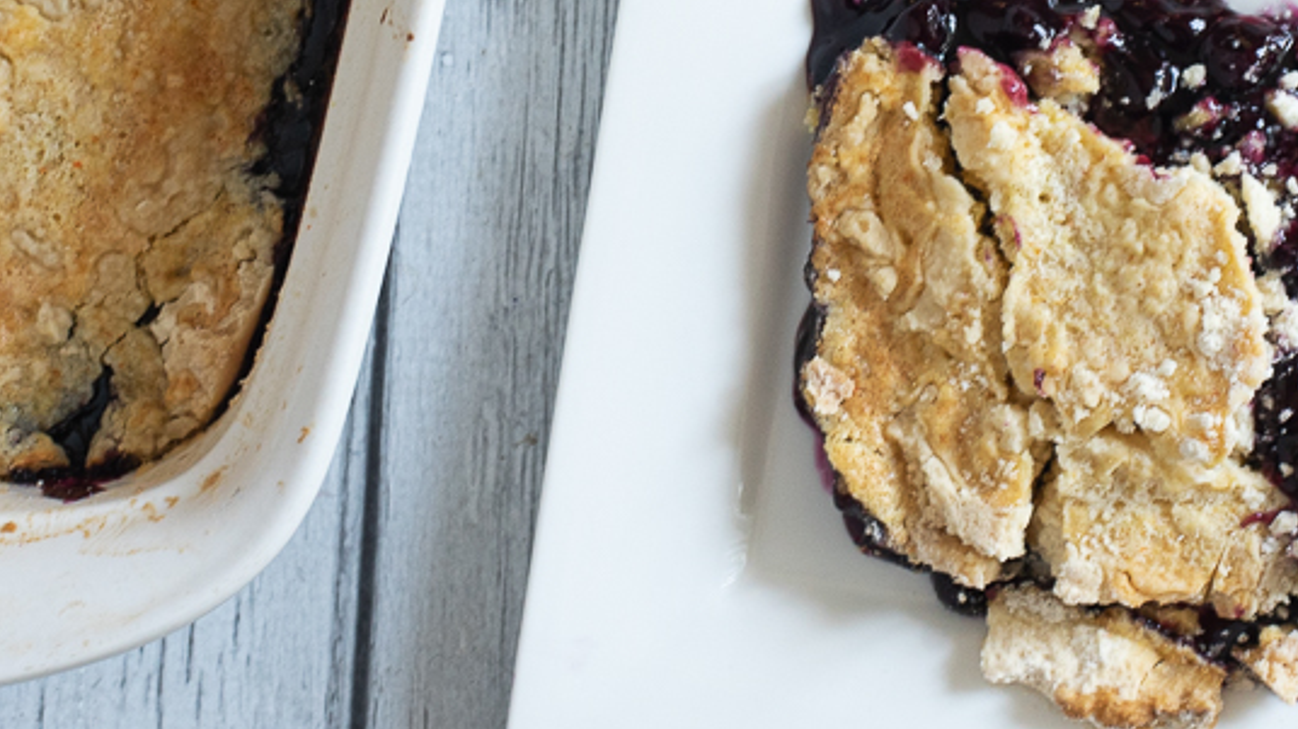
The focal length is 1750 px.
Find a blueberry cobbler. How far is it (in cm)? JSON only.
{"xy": [1127, 318], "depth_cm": 29.9}
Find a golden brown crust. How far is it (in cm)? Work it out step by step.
Pixel: (1052, 379)
Endpoints: (887, 44), (1212, 718)
Span in the image = sqrt((1212 - 887)^2 + (718 - 44)^2) = 748 px
Actual span ≈ 12.9 cm
Depth = focal length * actual span / span in the image = 1750 * 12.9 / 748 = 30.2 cm
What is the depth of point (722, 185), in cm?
31.4
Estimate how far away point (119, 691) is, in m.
0.33
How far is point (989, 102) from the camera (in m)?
0.30
